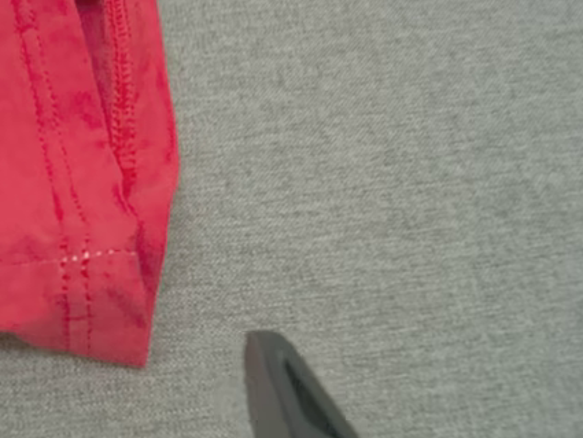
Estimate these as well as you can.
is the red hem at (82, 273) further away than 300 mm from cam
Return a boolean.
False
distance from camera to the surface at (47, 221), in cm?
Roughly 14.2 cm.
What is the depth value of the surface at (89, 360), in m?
Close to 0.147 m.
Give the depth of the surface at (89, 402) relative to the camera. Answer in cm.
Roughly 14.3 cm from the viewpoint.
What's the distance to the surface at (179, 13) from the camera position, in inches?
About 8.0 in.
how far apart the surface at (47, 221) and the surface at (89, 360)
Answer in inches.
About 1.3 in.
